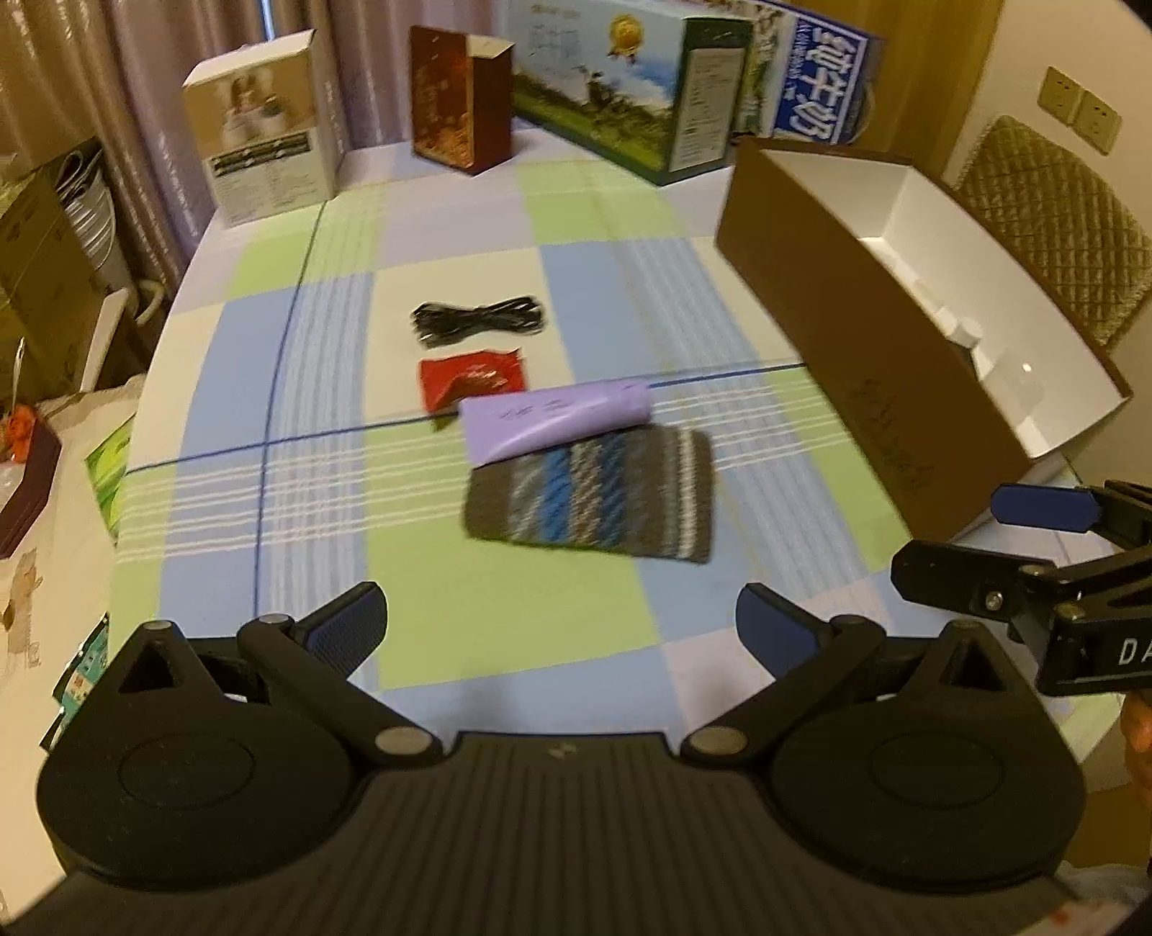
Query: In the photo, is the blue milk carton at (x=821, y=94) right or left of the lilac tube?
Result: Right
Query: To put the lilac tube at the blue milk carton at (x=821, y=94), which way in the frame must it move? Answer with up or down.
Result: Up
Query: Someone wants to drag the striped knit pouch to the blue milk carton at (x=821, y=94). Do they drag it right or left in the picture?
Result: Right
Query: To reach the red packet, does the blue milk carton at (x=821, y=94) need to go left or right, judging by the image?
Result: Left
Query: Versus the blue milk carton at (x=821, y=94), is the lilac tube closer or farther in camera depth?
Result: Closer
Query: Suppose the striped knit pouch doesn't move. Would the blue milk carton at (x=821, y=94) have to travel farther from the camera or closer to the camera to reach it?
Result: Closer
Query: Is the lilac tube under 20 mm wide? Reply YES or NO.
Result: NO
